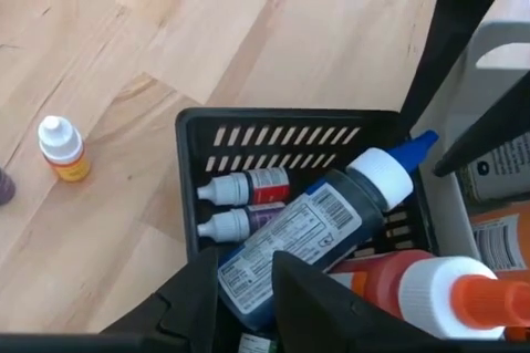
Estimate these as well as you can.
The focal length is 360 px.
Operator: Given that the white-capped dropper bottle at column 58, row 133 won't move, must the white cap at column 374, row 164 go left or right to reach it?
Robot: left
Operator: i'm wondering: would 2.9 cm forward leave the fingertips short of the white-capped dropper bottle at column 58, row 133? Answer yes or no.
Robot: yes
